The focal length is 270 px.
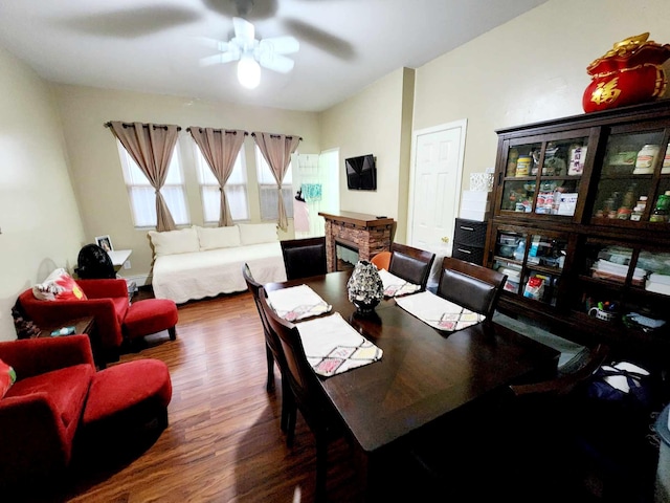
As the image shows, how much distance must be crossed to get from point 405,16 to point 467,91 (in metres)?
0.91

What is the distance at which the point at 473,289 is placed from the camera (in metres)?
1.59

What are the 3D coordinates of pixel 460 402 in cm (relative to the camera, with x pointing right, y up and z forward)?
(42, -51, 90)

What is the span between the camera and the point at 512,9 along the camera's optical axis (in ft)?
6.49

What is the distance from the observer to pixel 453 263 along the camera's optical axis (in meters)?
1.77

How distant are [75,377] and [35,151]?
2.50 m

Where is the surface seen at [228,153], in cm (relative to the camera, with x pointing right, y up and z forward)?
(-165, 152, 415)

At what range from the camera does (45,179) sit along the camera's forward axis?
2.72m

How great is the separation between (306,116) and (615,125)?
417 cm

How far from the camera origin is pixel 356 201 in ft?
13.5

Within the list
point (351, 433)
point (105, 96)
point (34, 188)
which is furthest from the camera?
point (105, 96)

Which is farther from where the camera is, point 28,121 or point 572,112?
point 28,121

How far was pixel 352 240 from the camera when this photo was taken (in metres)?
3.66

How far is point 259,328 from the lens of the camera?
2.81 m

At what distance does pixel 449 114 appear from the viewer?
8.84 ft

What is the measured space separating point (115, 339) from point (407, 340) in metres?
2.36

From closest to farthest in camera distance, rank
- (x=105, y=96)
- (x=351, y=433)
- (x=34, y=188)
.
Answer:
(x=351, y=433)
(x=34, y=188)
(x=105, y=96)

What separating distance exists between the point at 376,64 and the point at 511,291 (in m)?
2.60

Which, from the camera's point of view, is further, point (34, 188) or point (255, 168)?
point (255, 168)

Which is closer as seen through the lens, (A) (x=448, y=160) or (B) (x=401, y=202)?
(A) (x=448, y=160)

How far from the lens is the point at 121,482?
4.42ft

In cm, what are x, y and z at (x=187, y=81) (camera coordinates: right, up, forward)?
(-177, 205, 321)

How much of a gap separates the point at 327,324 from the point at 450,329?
0.62 metres
